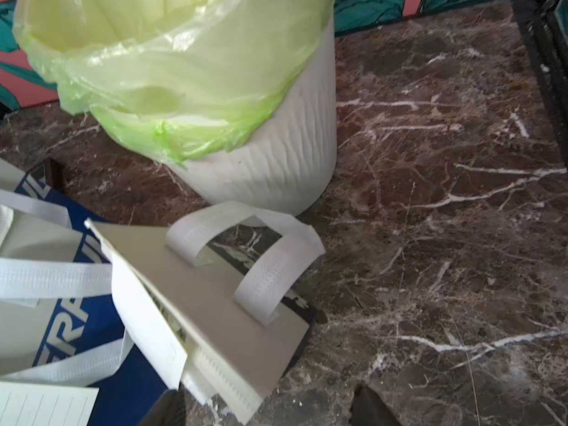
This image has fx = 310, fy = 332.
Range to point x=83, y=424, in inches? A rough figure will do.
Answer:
9 inches
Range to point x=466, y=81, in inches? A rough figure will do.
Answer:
19 inches
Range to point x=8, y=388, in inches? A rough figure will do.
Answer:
8 inches
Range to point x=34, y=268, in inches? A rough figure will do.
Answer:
8 inches
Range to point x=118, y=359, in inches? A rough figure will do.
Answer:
10 inches
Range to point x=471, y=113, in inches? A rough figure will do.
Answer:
18 inches
